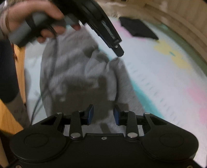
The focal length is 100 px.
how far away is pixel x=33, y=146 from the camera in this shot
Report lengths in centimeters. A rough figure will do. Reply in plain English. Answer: The z-distance from the camera to pixel x=33, y=146 is 4 cm.
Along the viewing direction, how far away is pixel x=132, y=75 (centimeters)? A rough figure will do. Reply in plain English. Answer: Pixel x=132, y=75 lies at roughly 29 cm from the camera.
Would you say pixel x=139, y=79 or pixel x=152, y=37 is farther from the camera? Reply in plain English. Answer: Ranking pixel x=139, y=79 and pixel x=152, y=37 by depth, the farther comes out as pixel x=152, y=37.
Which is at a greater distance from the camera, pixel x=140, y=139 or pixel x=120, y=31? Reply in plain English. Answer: Looking at pixel x=140, y=139 and pixel x=120, y=31, the one further back is pixel x=120, y=31.
